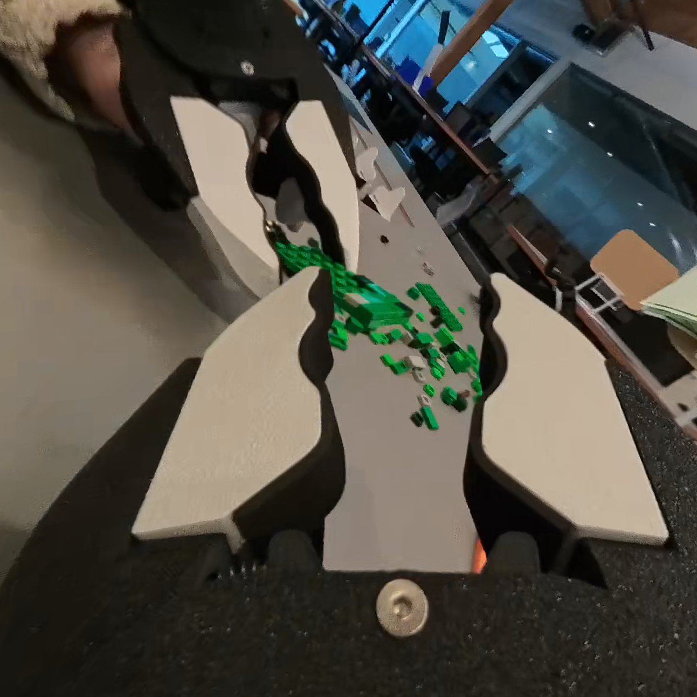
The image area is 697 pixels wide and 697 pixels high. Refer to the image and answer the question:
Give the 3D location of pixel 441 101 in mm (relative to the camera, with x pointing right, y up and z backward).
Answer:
(1003, 2605, -4209)

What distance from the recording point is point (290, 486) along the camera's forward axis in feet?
0.232

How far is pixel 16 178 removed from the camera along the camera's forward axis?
191mm

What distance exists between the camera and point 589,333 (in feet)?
5.945

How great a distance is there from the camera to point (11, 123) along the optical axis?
8.23 inches

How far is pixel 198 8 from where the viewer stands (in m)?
0.178

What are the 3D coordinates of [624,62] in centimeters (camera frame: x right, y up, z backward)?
(313.4, 323.8, -420.5)

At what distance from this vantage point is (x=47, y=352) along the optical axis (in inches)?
6.08

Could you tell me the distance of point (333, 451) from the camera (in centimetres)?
7.6

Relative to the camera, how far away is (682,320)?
0.363 metres

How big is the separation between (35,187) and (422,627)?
0.221 meters

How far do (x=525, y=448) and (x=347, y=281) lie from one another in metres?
0.131

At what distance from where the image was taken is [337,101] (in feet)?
0.698

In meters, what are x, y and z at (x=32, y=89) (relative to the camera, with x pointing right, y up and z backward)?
(-0.156, 0.133, -0.232)

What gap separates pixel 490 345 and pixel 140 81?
0.167 m
